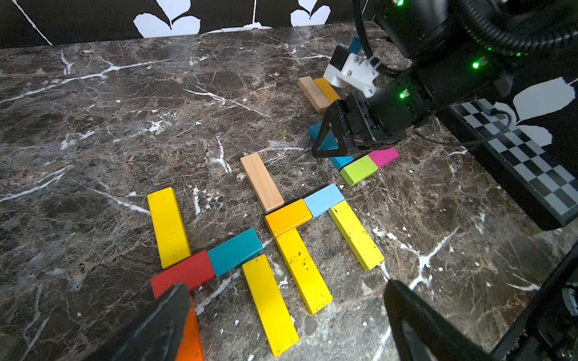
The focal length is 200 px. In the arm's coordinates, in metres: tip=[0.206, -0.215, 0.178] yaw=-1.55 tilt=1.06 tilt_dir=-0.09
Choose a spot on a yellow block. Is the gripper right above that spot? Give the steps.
Yellow block: at (271, 309)
Where the gripper would land: (258, 305)
Gap right in the image: about 0.015 m
Gap up in the image: about -0.003 m
Image right, in the arm's axes = (cos(yaw), sin(yaw)) = (cos(-1.55), sin(-1.55)) = (0.021, -1.000)
Image up, in the arm's axes = (-sin(yaw), cos(yaw)) = (1.000, 0.021)
Move = gap right * image right + gap up * image up = 0.015 * (0.021, -1.000) + (-0.003) * (1.000, 0.021) = (-0.003, -0.015) m
Target = tip + move = (0.206, -0.215) + (-0.003, -0.015) = (0.203, -0.230) m
Distance to move = sqrt((-0.003)^2 + (-0.015)^2) = 0.015 m
Lined up (within 0.02 m)? 0.015 < 0.02, so yes
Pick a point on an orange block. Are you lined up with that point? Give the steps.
Orange block: at (191, 346)
Where the gripper would land: (258, 305)
Gap right in the image: about -0.062 m
Gap up in the image: about -0.033 m
Image right, in the arm's axes = (cos(yaw), sin(yaw)) = (cos(-1.55), sin(-1.55)) = (0.021, -1.000)
Image up, in the arm's axes = (-sin(yaw), cos(yaw)) = (1.000, 0.021)
Move = gap right * image right + gap up * image up = -0.062 * (0.021, -1.000) + (-0.033) * (1.000, 0.021) = (-0.034, 0.061) m
Target = tip + move = (0.206, -0.215) + (-0.034, 0.061) = (0.172, -0.154) m
Distance to move = sqrt((-0.034)^2 + 0.061^2) = 0.070 m
Lined up (within 0.02 m)? 0.070 >= 0.02, so no
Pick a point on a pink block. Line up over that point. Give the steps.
Pink block: at (382, 157)
Where the gripper would land: (258, 305)
Gap right in the image: about 0.206 m
Gap up in the image: about 0.212 m
Image right, in the arm's axes = (cos(yaw), sin(yaw)) = (cos(-1.55), sin(-1.55)) = (0.021, -1.000)
Image up, in the arm's axes = (-sin(yaw), cos(yaw)) = (1.000, 0.021)
Move = gap right * image right + gap up * image up = 0.206 * (0.021, -1.000) + 0.212 * (1.000, 0.021) = (0.216, -0.202) m
Target = tip + move = (0.206, -0.215) + (0.216, -0.202) = (0.422, -0.417) m
Distance to move = sqrt(0.216^2 + (-0.202)^2) = 0.296 m
Already lined up (within 0.02 m)? 0.296 >= 0.02, so no
